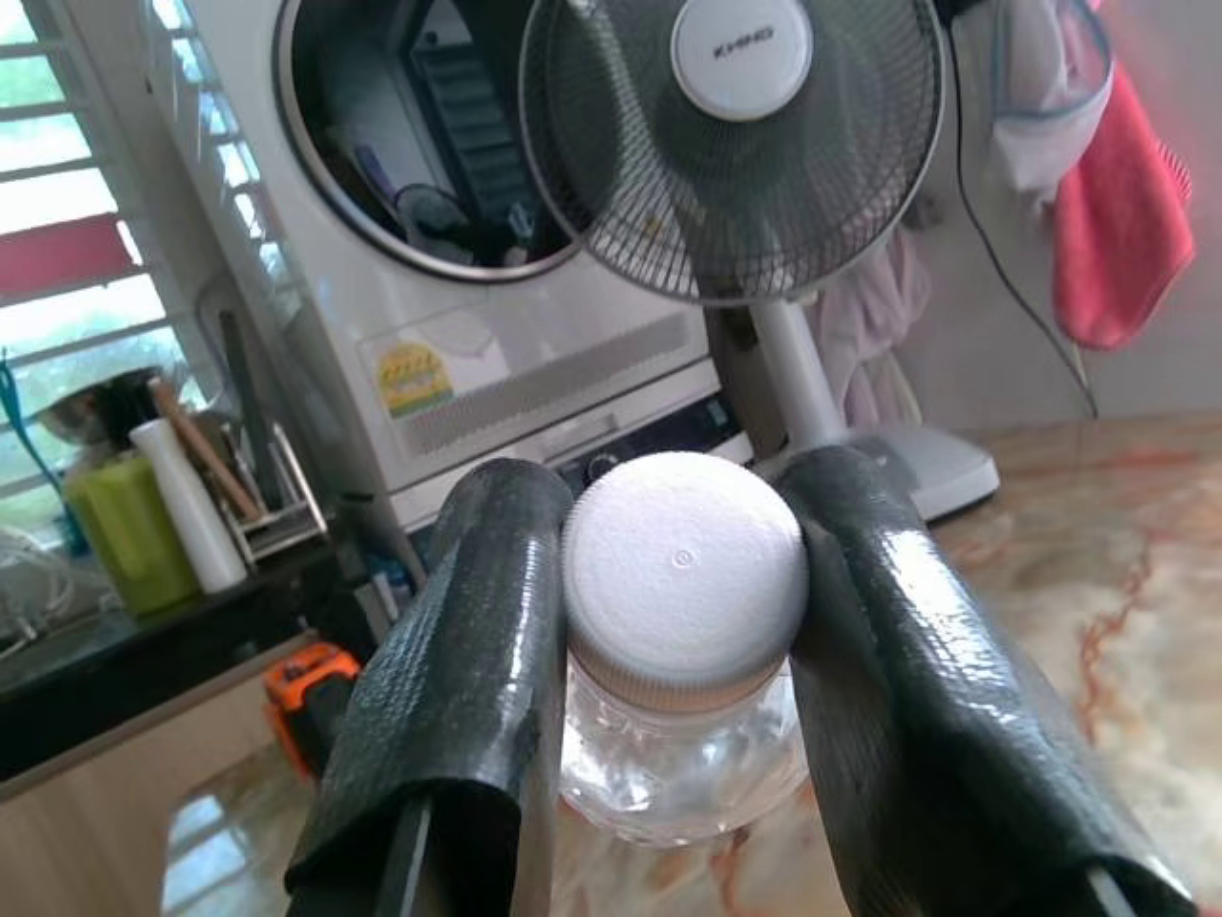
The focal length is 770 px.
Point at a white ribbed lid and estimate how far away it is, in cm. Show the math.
Pixel: (684, 554)
Edge pixels: (685, 453), (685, 709)
Size in the image = 709 − 453 = 256 px
Physical size ≈ 2.9 cm
Distance from the camera = focal length × physical size / size in the image = 770 × 2.9 / 256 = 8.7 cm
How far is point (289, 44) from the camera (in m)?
0.877
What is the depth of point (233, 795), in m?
0.609
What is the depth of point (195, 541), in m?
0.957
